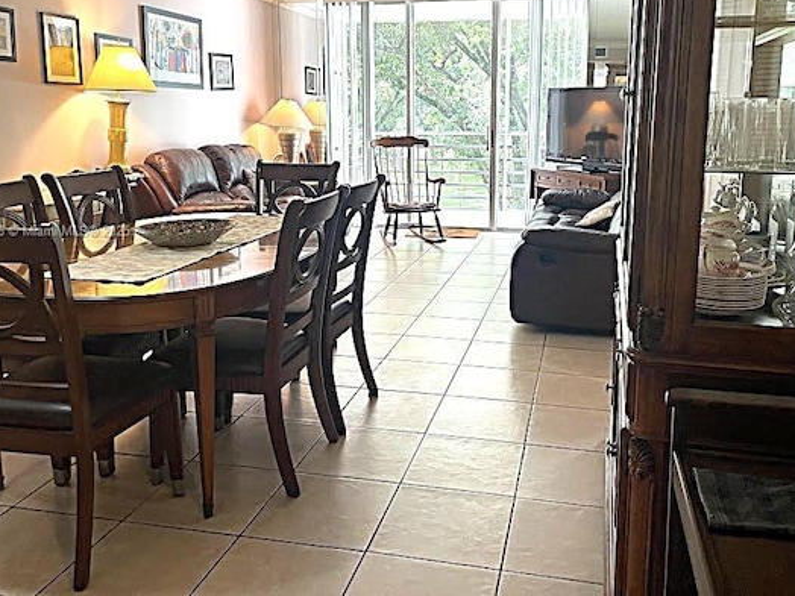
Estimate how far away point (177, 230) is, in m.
2.857
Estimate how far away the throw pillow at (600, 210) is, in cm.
447.7
